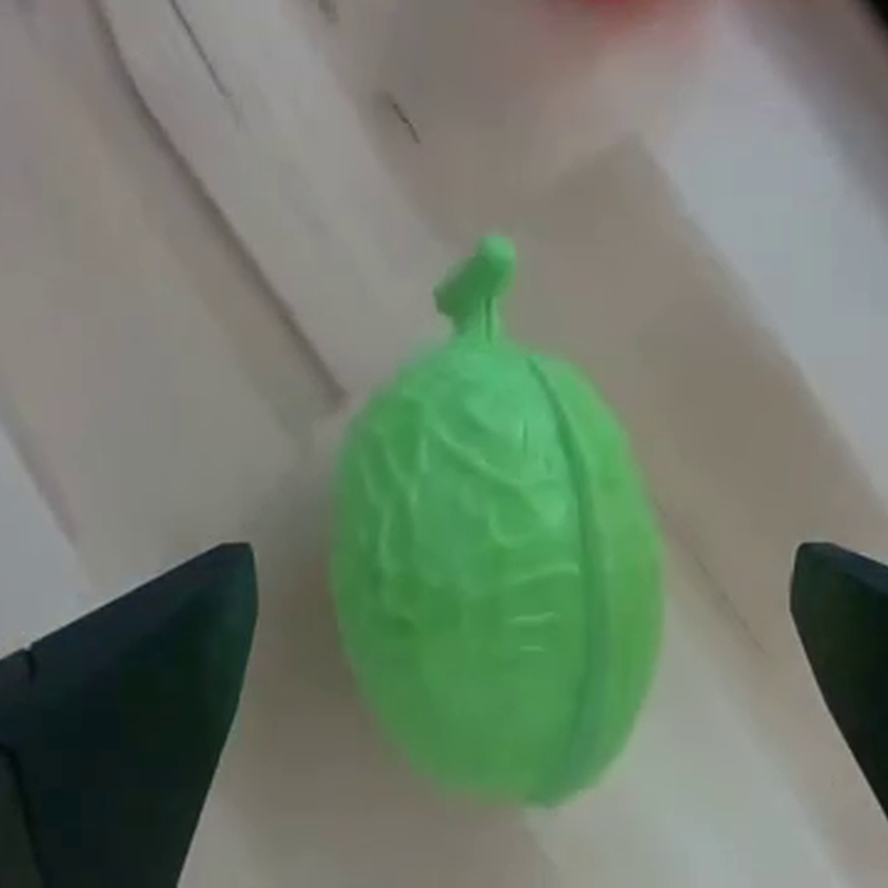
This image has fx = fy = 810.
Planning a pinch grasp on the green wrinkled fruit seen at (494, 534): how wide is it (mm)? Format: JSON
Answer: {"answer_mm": 46}
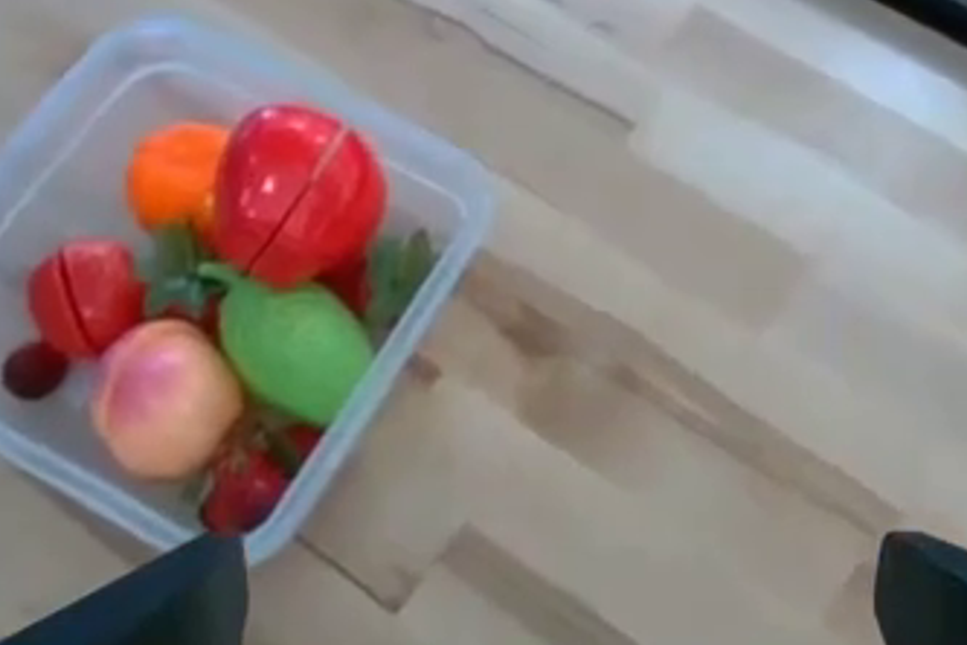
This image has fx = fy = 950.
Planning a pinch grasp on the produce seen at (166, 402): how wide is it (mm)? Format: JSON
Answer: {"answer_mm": 50}
